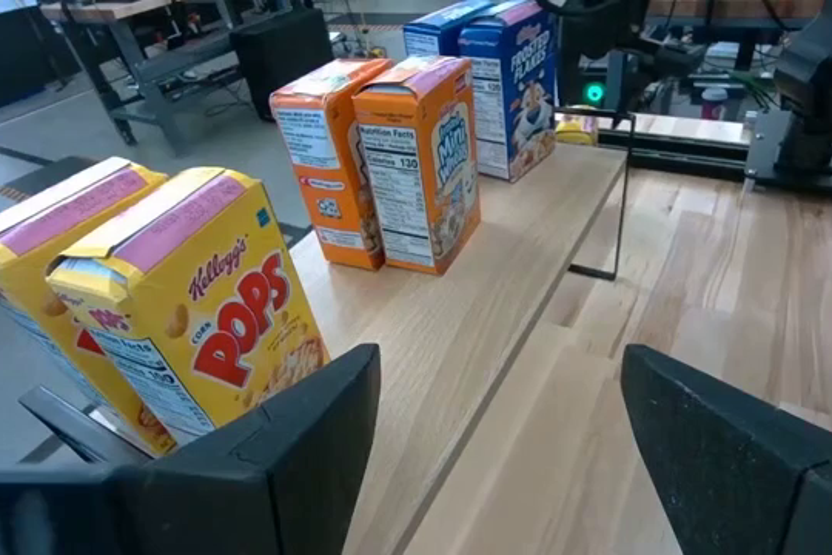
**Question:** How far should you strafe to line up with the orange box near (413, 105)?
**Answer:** Left: 0.036 m.

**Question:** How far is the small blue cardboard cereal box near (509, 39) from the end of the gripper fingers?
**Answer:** About 0.299 m.

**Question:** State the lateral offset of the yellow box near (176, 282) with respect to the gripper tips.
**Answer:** Left: 0.111 m.

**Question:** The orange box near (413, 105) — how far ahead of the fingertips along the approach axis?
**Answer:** About 0.177 m.

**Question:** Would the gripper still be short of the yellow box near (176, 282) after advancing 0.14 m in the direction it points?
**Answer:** Nope.

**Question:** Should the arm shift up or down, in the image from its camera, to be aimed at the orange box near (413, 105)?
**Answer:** Up.

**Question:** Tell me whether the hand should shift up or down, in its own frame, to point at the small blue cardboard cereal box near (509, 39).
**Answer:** Up.

